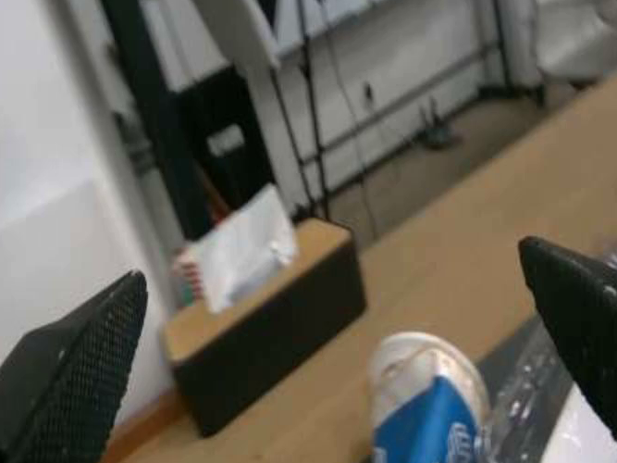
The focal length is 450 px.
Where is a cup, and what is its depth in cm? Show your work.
Position in the image: (422, 447)
Edge pixels: (372, 439), (476, 457)
Size in the image = sqrt((476 - 372)^2 + (457 - 439)^2) = 106 px
Actual size: about 7.4 cm
Distance from the camera = focal length * actual size / size in the image = 450 * 7.4 / 106 = 31.4 cm
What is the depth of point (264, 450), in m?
0.442
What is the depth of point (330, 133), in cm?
273.8
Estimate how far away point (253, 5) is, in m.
1.043
